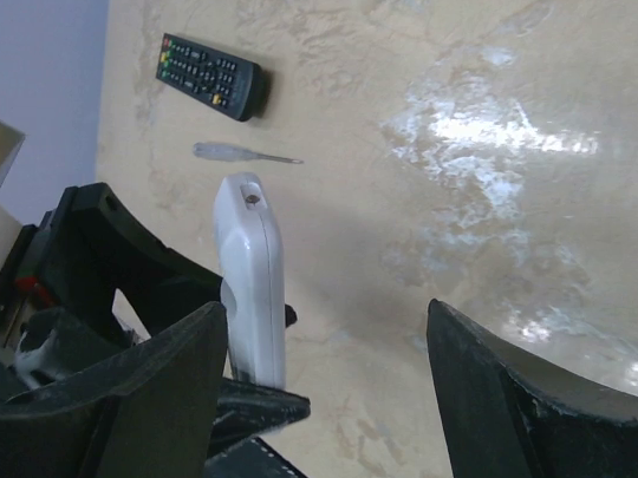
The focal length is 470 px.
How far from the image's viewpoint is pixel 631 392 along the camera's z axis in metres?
0.204

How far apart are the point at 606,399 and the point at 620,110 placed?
18.4 centimetres

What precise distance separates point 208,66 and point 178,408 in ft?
1.181

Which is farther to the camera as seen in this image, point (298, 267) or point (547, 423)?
point (298, 267)

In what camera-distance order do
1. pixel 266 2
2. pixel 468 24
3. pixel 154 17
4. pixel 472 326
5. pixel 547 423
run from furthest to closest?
1. pixel 154 17
2. pixel 266 2
3. pixel 468 24
4. pixel 472 326
5. pixel 547 423

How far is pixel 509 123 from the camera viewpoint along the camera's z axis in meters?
0.245

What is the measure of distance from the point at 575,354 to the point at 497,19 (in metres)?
0.179

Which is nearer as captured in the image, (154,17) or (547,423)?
(547,423)

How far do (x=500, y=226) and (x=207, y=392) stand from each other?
18.4 cm

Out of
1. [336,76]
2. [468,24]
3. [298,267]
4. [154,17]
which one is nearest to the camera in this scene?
[468,24]

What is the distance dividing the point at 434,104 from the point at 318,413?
0.758 feet

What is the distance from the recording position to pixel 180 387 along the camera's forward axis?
10.2cm

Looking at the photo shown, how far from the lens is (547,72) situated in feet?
0.759

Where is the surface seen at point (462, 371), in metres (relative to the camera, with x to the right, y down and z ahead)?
(0.033, 0.031, 0.106)

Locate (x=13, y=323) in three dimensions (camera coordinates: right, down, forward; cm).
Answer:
(-10.3, 2.9, 15.6)

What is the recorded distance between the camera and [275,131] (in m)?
0.378

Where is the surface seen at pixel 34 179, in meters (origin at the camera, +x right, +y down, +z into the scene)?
(-0.378, -0.078, 0.624)

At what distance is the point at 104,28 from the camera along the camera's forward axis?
0.625 meters

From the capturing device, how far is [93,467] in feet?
0.215

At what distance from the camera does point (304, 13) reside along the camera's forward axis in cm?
35.6

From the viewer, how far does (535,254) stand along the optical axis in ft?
0.770

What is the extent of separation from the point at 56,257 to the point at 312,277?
196 mm

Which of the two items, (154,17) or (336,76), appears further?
(154,17)
